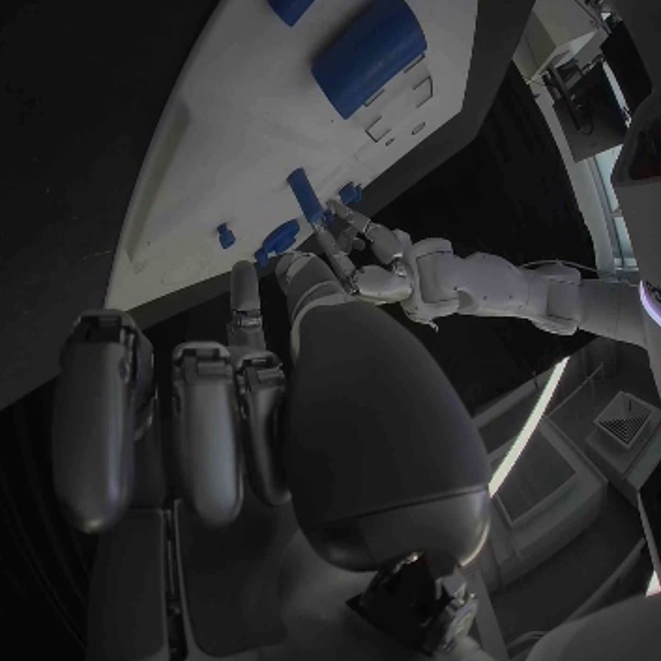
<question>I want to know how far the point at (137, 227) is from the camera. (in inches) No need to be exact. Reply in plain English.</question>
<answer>In camera coordinates, the point at (137, 227) has a depth of 5 in.</answer>
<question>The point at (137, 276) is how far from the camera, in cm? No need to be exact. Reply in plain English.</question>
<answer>Along the camera's viewing axis, the point at (137, 276) is 18 cm out.</answer>
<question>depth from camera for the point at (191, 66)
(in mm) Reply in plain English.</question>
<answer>Measured from the camera, the point at (191, 66) is 71 mm away.</answer>
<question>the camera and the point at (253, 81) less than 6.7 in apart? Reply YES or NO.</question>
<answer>YES.</answer>
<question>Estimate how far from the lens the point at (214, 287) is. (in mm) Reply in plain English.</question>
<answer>The point at (214, 287) is at a depth of 381 mm.</answer>
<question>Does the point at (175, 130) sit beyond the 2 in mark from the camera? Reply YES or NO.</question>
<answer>YES.</answer>
